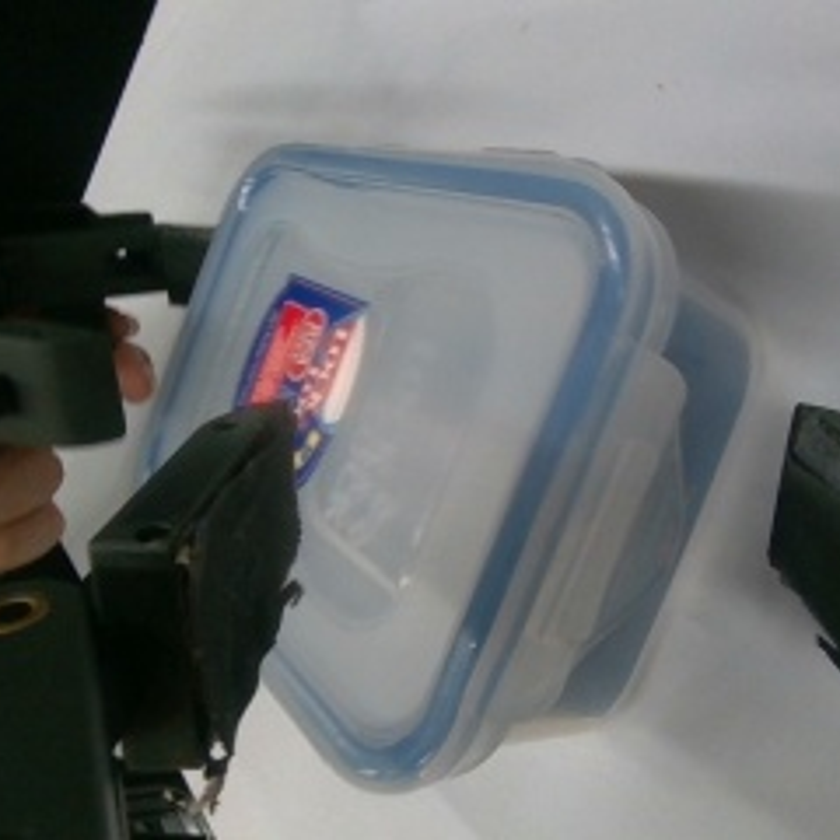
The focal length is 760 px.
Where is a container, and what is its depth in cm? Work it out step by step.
Pixel: (439, 292)
Edge pixels: (414, 152), (414, 785)
Size in the image = 785 − 152 = 633 px
Physical size ≈ 9.9 cm
Depth = focal length × physical size ÷ size in the image = 760 × 9.9 ÷ 633 = 11.9 cm
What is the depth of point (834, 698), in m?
0.112
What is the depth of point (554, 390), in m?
0.097
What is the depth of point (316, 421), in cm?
13.1
